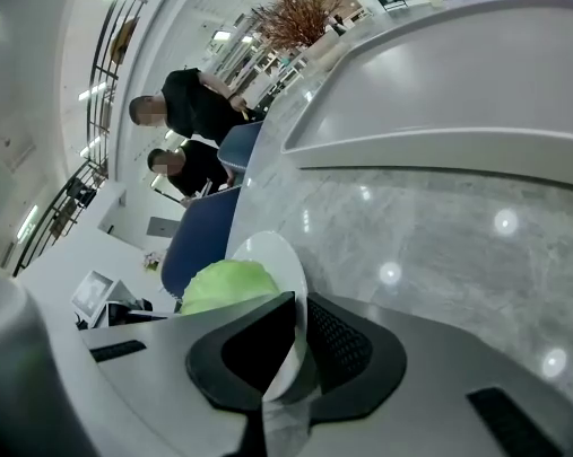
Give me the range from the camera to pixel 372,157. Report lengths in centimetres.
11.1
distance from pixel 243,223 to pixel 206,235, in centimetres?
21.0
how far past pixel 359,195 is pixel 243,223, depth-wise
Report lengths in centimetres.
17.3
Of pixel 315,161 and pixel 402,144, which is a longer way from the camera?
pixel 315,161
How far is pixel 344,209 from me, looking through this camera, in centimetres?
13.3
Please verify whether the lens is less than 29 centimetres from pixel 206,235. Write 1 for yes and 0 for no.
0
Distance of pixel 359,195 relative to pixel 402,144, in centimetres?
5.0
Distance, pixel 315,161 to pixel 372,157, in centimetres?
6.8
